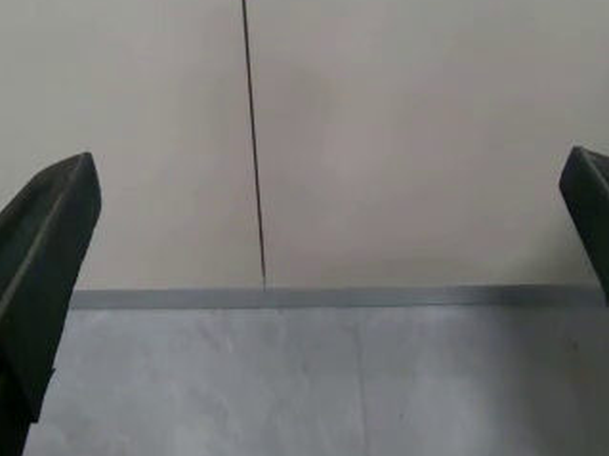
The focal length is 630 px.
What distance separates the point at (x=230, y=46) from the camera?
Options: 2.410 m | 0.562 m | 0.914 m | 1.484 m
0.562 m
Which of the point at (x=300, y=289) or the point at (x=384, y=184) is the shorter distance from the camera?
Options: the point at (x=300, y=289) | the point at (x=384, y=184)
the point at (x=384, y=184)
If you stretched a string from the point at (x=230, y=46) straight to the point at (x=104, y=92), how long would it be?
Options: 0.135 m | 0.088 m | 0.209 m
0.135 m
Judging by depth only, is the point at (x=168, y=367) nearer to the viewer than the point at (x=104, y=92)?
Options: No | Yes
No
So how far away from us is the point at (x=356, y=451) in this picture?
Options: 0.417 m | 0.215 m | 0.807 m
0.807 m
What is the distance between the camera and the point at (x=462, y=273)?
Options: 0.306 m | 0.501 m | 1.341 m | 0.820 m
0.820 m
Any idea how far the point at (x=300, y=289) is from the point at (x=384, y=184)?
Options: 0.285 m | 0.187 m
0.285 m
